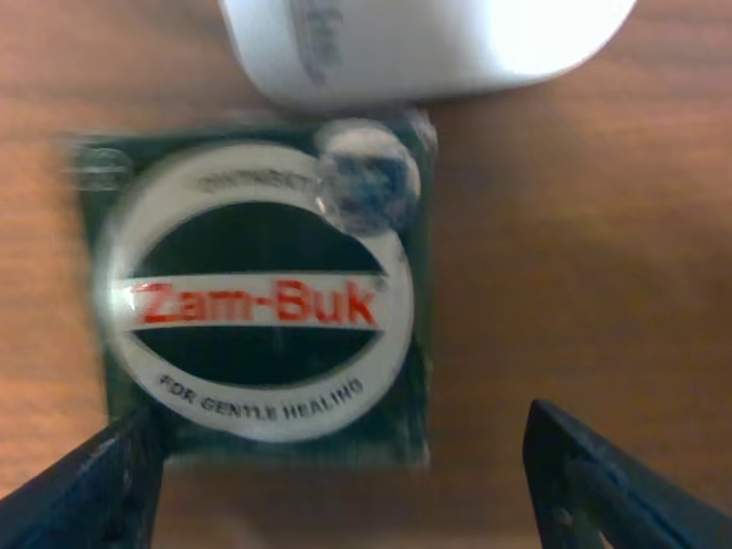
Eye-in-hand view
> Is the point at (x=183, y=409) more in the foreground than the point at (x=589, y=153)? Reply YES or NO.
YES.
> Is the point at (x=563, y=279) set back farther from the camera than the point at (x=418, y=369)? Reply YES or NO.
YES.
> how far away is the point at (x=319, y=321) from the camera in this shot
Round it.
About 3 in.
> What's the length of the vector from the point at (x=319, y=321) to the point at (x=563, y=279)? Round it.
About 3 in.
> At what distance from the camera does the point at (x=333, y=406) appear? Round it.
About 4 in.
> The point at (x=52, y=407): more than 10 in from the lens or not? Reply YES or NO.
NO.
